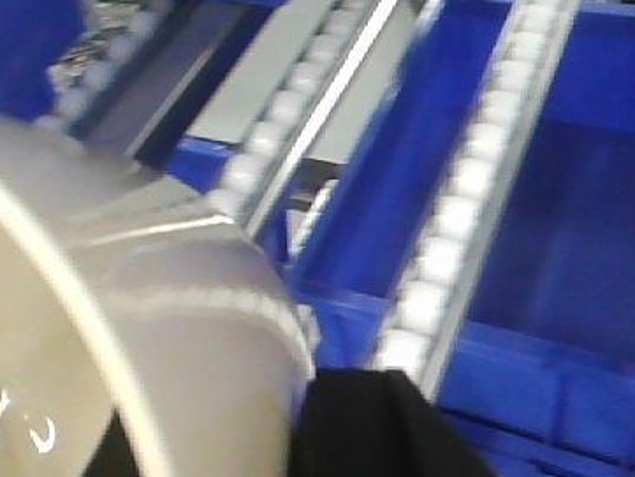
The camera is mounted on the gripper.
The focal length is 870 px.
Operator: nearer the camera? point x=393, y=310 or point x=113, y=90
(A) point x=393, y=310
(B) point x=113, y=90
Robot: A
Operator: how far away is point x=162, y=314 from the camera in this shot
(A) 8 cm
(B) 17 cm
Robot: A
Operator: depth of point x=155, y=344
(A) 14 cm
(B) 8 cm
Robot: B
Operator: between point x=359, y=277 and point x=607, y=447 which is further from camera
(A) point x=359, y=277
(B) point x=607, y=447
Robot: A
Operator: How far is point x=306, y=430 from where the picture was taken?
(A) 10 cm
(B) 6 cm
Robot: A
